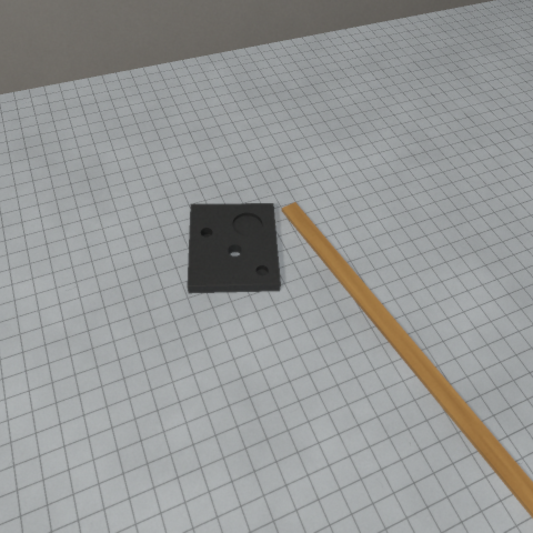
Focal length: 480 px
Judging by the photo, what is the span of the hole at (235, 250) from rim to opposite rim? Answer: Around 1.0 cm
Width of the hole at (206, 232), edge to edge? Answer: Around 0.8 cm
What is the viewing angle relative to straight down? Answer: Around 34 deg
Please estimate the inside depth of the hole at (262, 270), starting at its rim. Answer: Around 0.5 cm
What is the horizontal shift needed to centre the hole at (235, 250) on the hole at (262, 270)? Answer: Around 2.4 cm
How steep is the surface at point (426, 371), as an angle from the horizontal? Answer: Around 0 deg
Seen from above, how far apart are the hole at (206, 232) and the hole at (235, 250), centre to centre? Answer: Around 2.5 cm
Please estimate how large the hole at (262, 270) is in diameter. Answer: Around 0.8 cm
